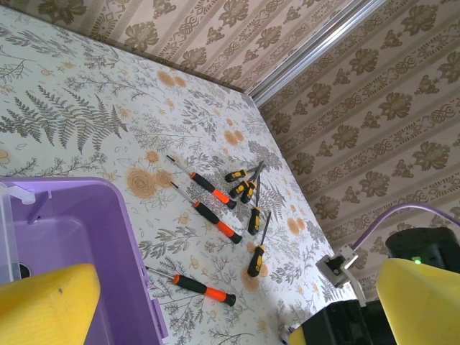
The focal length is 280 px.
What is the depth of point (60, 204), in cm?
25.6
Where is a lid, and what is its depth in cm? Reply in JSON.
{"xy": [7, 236], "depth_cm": 16.1}
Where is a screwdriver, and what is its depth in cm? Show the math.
Position in the image: (195, 176)
Endpoints: (168, 155), (234, 206)
Apparent size = √((234 − 168)² + (206 − 155)²) = 83 px
Physical size ≈ 14.3 cm
Depth = focal length × physical size / apparent size = 280 × 14.3 / 83 = 48.2 cm
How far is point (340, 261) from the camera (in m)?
0.366
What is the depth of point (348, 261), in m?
0.360
